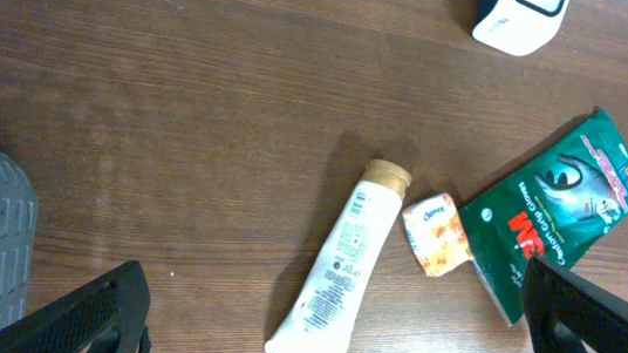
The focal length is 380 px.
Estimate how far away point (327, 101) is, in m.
0.411
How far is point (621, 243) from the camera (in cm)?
51.4
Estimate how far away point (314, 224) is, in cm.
38.5
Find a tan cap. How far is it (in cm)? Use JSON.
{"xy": [384, 174], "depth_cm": 37.1}
